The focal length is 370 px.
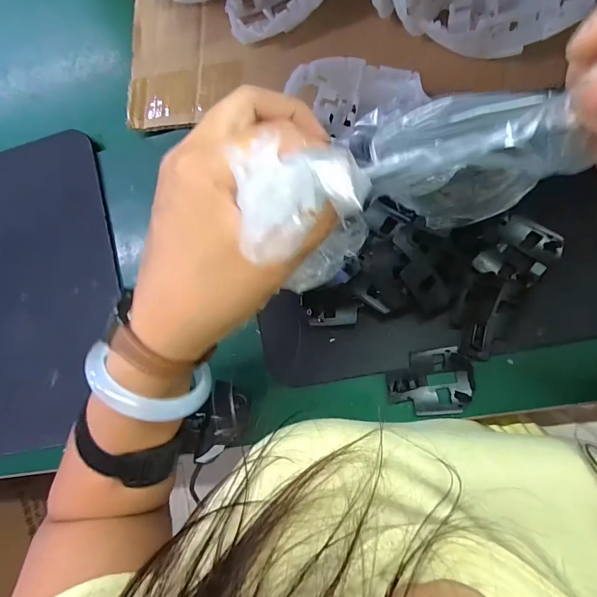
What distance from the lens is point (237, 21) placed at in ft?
1.053

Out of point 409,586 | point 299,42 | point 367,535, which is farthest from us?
point 299,42

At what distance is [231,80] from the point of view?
33.4cm

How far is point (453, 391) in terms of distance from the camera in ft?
0.973

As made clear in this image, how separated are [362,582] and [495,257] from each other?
243 millimetres

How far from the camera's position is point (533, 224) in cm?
28.3

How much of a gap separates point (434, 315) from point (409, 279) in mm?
53

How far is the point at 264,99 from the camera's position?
16.6 cm

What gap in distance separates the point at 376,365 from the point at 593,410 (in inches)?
12.31

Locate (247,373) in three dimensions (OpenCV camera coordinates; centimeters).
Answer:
(-4.7, 6.9, 33.6)

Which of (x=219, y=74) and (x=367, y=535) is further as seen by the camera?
(x=219, y=74)

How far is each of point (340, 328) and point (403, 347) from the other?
5.4 cm

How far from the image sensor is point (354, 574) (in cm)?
14.3

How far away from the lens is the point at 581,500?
0.556ft

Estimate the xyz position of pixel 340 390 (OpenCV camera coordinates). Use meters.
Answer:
(0.037, 0.081, 0.321)

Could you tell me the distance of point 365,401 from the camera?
0.312m

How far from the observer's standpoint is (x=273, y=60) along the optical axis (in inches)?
12.98

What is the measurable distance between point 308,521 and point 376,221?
0.218 metres

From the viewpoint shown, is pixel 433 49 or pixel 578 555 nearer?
pixel 578 555

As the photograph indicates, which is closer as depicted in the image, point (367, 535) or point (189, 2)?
point (367, 535)

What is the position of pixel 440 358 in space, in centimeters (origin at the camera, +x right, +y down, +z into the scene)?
(11.5, 4.8, 29.7)

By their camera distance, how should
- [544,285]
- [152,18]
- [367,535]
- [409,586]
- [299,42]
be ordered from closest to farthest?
[409,586] → [367,535] → [544,285] → [299,42] → [152,18]

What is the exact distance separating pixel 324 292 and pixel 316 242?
133mm
